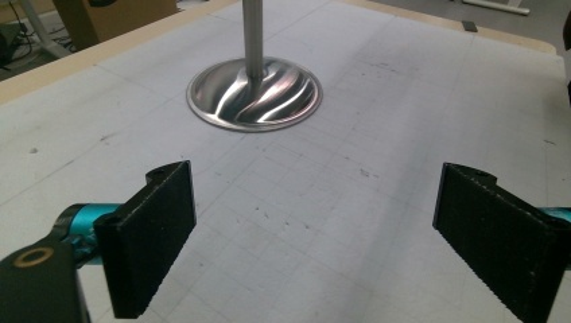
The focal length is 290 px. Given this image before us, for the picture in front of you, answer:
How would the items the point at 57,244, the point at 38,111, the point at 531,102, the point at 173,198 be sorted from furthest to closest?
the point at 531,102 → the point at 38,111 → the point at 173,198 → the point at 57,244

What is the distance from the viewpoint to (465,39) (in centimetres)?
45.8

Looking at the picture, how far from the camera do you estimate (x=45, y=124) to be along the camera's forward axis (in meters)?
0.27

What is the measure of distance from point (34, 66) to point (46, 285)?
205.4cm

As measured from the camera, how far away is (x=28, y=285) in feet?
0.17

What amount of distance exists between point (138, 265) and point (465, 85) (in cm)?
40.6

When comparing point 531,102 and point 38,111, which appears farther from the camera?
point 531,102

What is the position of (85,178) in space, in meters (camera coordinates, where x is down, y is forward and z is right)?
(0.013, 0.231, -0.159)

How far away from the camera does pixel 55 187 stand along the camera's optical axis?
22.3 cm

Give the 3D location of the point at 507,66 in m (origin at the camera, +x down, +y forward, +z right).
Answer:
(-0.131, 0.400, 0.306)

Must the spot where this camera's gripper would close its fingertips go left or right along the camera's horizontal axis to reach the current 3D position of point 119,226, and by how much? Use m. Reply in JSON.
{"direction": "left", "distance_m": 0.046}

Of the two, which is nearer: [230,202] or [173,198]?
[173,198]

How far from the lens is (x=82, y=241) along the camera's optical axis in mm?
71

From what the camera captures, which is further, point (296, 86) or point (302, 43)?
point (302, 43)

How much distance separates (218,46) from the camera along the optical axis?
0.40 metres

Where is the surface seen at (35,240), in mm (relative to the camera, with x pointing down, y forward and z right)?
(52, 193, -166)

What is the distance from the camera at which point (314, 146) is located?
0.27 metres

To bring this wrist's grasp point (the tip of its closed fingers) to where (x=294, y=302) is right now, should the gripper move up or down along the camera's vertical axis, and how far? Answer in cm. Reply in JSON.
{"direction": "down", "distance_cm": 7.6}

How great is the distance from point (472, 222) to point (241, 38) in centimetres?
41.1

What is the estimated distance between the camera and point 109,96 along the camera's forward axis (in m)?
0.31

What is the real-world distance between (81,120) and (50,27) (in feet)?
7.11

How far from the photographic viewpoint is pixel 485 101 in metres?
0.34

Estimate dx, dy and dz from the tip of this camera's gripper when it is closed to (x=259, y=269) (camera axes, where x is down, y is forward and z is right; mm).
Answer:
(62, 73, -26)

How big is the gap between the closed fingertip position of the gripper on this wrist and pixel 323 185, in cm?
12.7

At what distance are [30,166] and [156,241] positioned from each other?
23.7 cm

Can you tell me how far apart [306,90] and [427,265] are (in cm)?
21.1

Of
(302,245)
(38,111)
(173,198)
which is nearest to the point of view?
(173,198)
